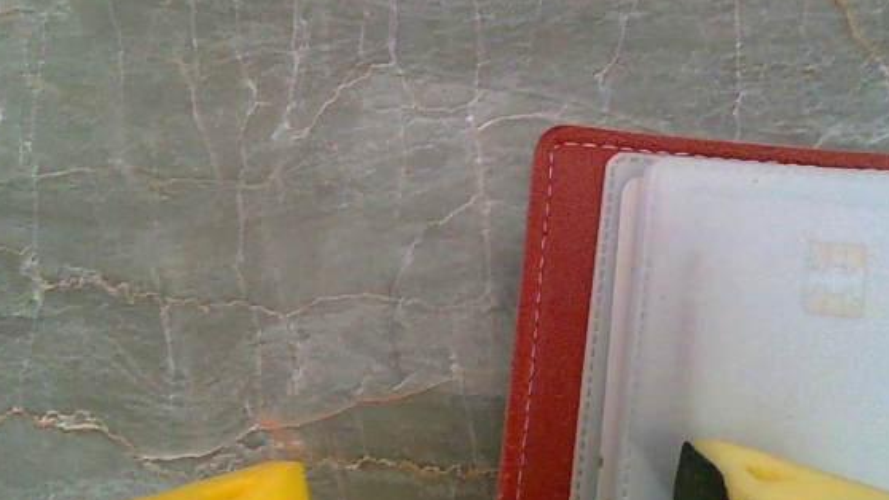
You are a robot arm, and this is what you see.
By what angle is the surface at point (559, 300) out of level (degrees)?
9°

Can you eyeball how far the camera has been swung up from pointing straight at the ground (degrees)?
12°

